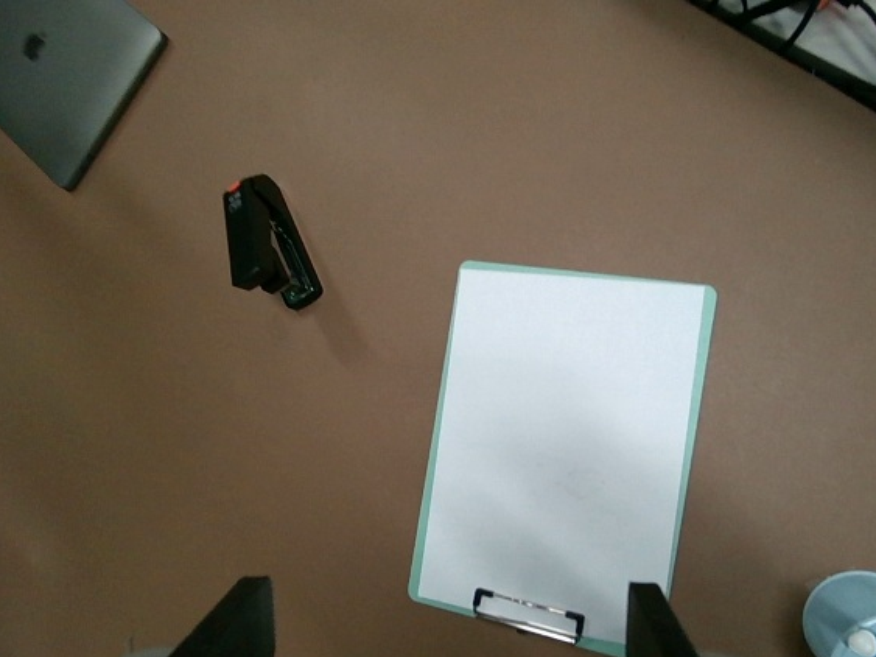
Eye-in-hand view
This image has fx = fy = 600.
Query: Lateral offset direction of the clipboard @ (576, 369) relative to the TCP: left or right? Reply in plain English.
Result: Relative to the end effector, the clipboard falls on the right.
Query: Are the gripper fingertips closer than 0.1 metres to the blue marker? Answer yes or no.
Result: No.
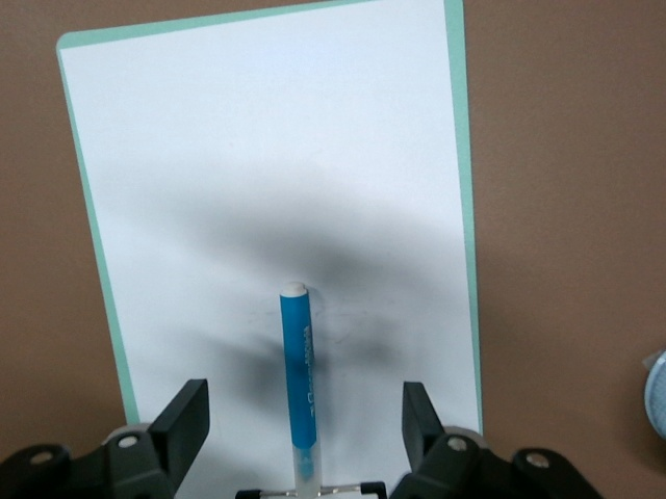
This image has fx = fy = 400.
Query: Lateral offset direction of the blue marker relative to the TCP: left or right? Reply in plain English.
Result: Relative to the end effector, the blue marker falls on the left.
